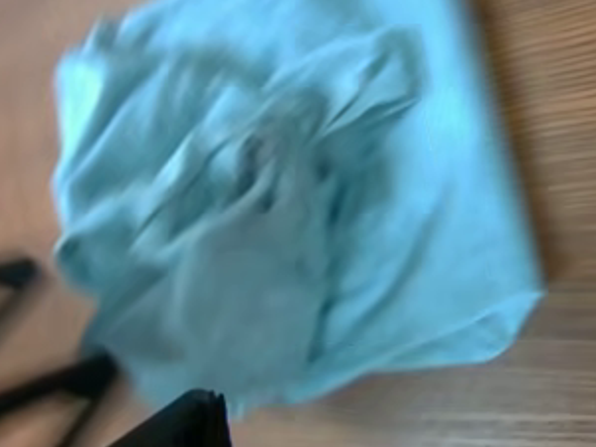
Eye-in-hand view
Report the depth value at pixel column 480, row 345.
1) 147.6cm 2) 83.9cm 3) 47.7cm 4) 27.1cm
4)
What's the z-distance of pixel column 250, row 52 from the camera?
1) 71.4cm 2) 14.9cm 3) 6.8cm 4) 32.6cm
4)
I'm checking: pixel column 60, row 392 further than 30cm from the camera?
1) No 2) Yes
1)
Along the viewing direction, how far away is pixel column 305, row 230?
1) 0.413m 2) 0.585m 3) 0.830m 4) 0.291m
4)
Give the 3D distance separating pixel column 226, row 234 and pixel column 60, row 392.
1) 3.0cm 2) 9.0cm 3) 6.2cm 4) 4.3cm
2)
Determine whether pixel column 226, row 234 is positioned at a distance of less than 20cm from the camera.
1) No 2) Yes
1)
